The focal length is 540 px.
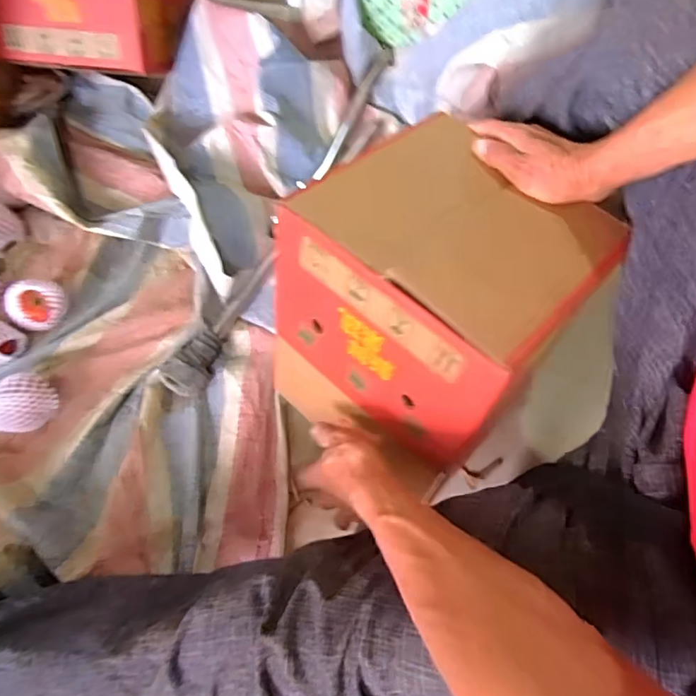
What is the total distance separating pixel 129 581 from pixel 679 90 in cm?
66.0

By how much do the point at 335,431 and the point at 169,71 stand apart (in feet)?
2.473

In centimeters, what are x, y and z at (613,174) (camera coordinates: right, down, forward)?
(23.7, -15.4, 47.2)

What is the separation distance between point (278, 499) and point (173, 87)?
72.2cm

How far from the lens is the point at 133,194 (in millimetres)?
868

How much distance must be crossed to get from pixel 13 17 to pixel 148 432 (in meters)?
0.666

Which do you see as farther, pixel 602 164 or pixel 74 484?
pixel 74 484

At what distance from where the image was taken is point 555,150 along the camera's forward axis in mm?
502

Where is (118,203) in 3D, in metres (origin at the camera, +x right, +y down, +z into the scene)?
(-0.367, -0.232, 0.870)

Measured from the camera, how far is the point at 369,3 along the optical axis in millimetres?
914

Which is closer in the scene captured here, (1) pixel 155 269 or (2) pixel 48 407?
(2) pixel 48 407

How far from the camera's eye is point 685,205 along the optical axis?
420mm

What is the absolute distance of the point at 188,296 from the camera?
836 mm

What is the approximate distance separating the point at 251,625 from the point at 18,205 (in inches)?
30.63

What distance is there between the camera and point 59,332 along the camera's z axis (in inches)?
30.31

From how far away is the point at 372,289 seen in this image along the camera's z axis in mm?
445

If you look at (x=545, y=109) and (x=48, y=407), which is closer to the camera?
(x=545, y=109)

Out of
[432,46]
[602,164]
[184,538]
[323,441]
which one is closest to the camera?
[602,164]

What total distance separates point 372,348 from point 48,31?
765 millimetres

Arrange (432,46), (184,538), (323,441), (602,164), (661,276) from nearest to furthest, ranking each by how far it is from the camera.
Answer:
(661,276)
(602,164)
(323,441)
(184,538)
(432,46)

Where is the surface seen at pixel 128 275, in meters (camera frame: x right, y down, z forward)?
(-0.337, -0.112, 0.836)

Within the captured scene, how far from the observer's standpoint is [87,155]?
0.915m

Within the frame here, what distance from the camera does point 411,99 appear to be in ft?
3.022
